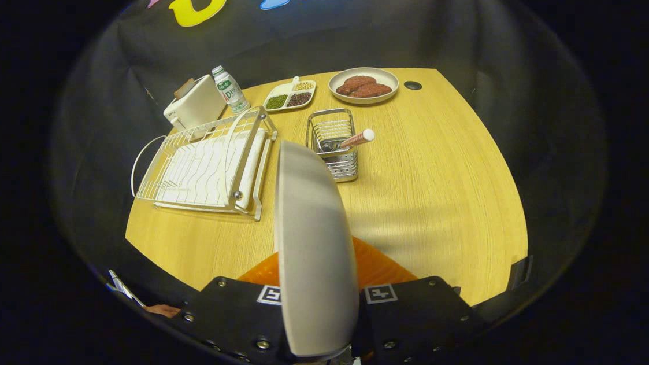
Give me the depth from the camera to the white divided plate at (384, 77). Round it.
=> 50 cm
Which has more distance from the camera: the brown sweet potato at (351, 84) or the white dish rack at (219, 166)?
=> the brown sweet potato
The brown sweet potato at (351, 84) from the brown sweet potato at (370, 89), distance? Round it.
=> 7 cm
